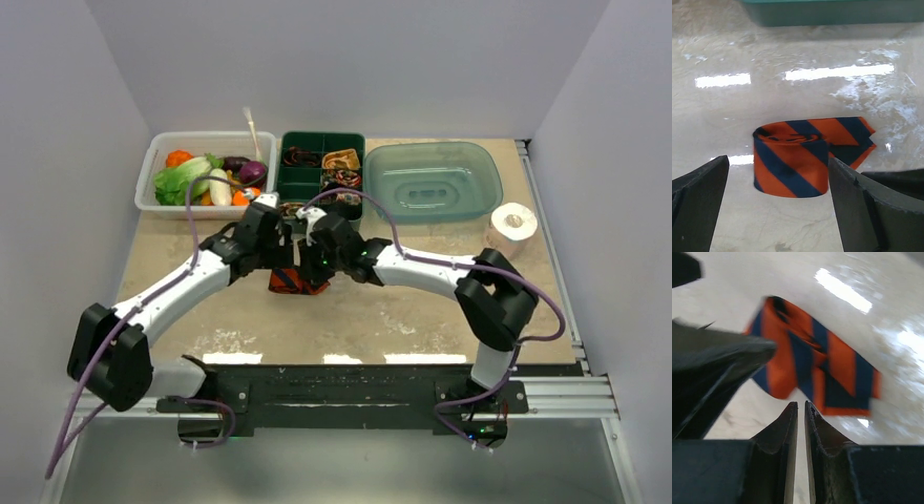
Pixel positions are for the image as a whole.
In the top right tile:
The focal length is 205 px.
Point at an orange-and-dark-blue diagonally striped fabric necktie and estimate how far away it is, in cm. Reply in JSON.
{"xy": [790, 165], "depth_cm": 19.5}
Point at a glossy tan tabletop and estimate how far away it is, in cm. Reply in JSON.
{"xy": [695, 115], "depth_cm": 24.5}
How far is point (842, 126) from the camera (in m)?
0.239
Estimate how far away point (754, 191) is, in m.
0.261
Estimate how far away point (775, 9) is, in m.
0.172
